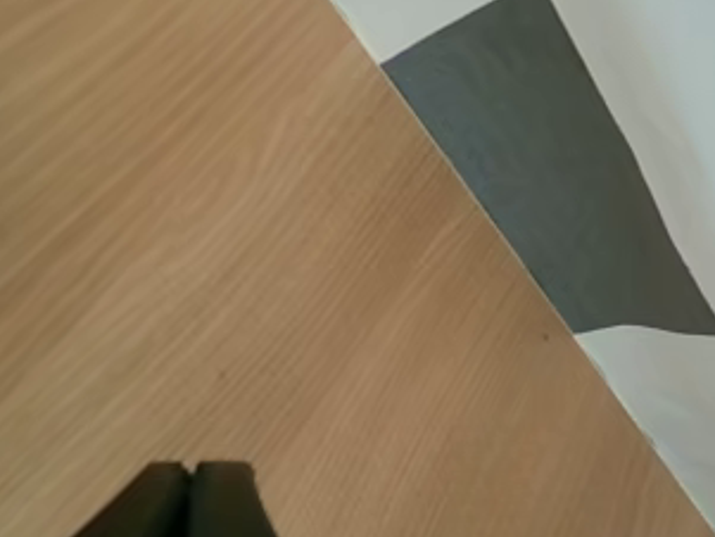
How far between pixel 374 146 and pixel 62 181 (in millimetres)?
137

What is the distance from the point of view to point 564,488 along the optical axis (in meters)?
0.412

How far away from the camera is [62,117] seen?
28.3cm

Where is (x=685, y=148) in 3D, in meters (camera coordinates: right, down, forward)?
(0.113, -0.042, 0.323)

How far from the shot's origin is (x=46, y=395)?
0.264 m

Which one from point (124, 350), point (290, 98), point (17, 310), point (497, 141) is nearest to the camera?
point (17, 310)

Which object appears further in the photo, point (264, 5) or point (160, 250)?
point (264, 5)

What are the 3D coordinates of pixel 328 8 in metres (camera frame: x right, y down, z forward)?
(-0.012, -0.106, 0.371)

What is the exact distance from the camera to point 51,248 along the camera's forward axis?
273 mm

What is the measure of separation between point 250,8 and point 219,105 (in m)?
0.045

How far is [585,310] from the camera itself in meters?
0.420

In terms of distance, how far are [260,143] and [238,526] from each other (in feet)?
0.821

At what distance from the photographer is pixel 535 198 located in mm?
391

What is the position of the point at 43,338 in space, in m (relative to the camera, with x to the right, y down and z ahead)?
(-0.092, 0.021, 0.267)

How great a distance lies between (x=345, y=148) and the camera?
363 mm

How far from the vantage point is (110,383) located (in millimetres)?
278

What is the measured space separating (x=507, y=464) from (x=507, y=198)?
112 millimetres

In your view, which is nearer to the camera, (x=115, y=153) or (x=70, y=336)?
(x=70, y=336)

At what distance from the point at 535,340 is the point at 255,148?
163 mm

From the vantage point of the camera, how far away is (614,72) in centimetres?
32.3

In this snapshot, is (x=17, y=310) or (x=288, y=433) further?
(x=288, y=433)

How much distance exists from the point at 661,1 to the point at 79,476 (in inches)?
9.05

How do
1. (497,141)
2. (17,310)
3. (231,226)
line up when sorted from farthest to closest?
1. (497,141)
2. (231,226)
3. (17,310)
